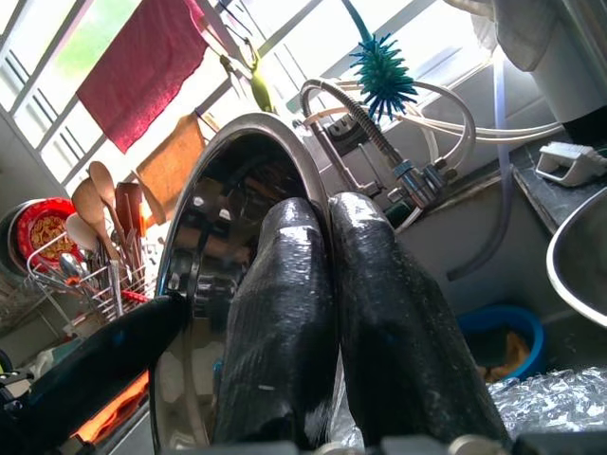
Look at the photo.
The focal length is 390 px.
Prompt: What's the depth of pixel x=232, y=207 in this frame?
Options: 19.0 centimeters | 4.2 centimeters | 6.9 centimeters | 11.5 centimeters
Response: 19.0 centimeters

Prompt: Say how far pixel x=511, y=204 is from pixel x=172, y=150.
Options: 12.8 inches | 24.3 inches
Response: 24.3 inches

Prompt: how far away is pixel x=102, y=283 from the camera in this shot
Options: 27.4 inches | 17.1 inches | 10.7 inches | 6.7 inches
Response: 27.4 inches

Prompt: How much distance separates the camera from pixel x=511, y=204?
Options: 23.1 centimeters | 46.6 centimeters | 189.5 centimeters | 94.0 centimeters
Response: 46.6 centimeters

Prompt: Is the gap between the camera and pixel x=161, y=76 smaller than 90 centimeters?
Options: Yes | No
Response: Yes

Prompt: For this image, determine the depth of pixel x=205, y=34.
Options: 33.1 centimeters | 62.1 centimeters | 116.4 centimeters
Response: 62.1 centimeters

